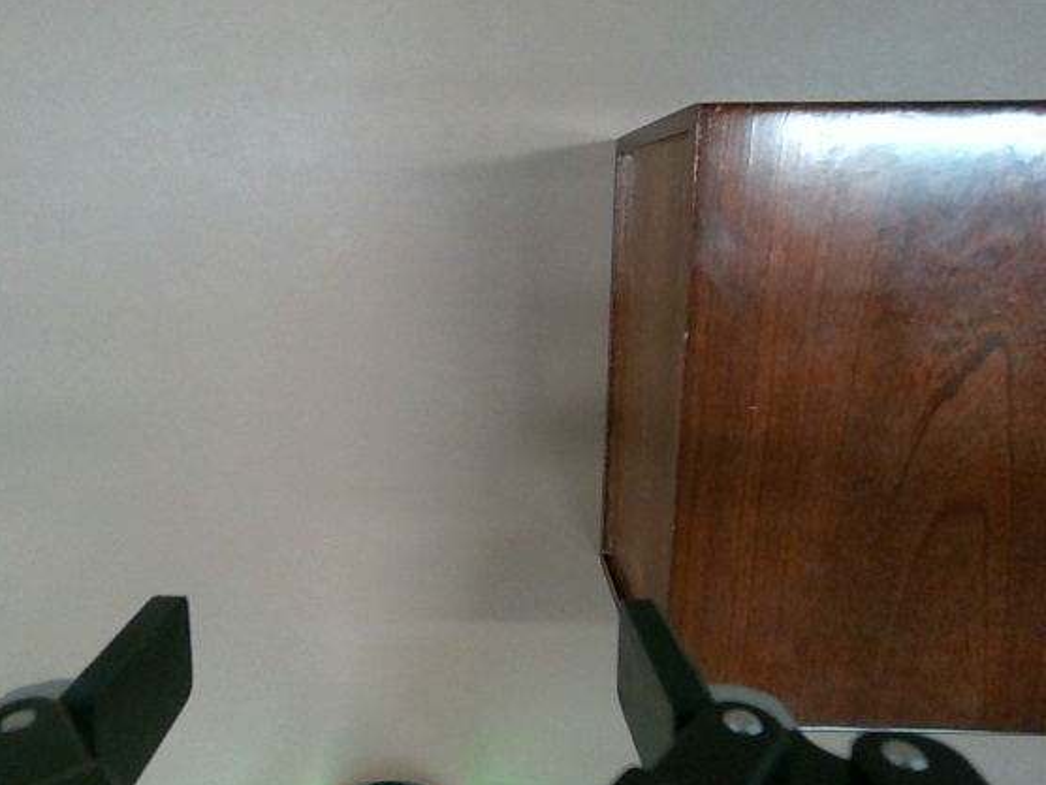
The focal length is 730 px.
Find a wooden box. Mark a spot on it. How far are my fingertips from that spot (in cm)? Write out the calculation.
Where the fingertips would meet: pixel (404, 637), depth ≈ 16.4 cm
Wooden box: pixel (858, 411), depth ≈ 37.8 cm
Forward = object depth - fingertip depth = 37.8 - 16.4 = 21.4 cm
Right of the fingertips ≈ 22.3 cm
Down from the fingertips ≈ -3.7 cm
Total distance = √(forward² + right² + down²) = √(21.4² + 22.3² + (-3.7)²) = 31.1 cm
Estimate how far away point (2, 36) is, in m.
0.558
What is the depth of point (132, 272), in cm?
59.4
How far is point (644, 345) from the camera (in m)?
0.472
